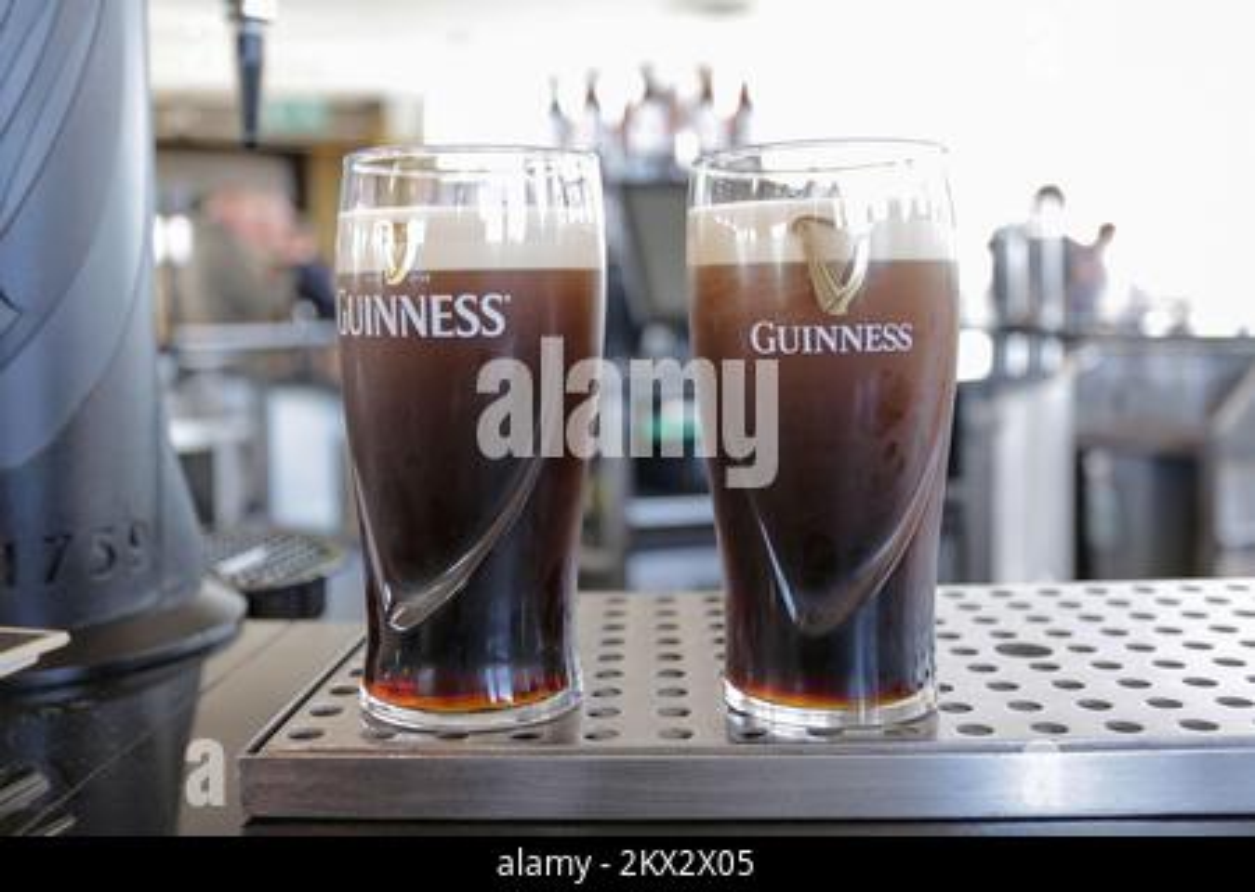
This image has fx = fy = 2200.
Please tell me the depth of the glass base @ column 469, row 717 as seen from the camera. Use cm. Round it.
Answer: about 68cm
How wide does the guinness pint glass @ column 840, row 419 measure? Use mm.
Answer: about 72mm
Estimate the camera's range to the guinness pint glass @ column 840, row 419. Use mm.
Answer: about 651mm
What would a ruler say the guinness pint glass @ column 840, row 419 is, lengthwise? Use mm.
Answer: about 173mm
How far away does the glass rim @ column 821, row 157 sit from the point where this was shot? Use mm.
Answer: about 651mm
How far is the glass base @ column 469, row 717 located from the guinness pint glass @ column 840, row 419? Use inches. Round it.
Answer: about 6in
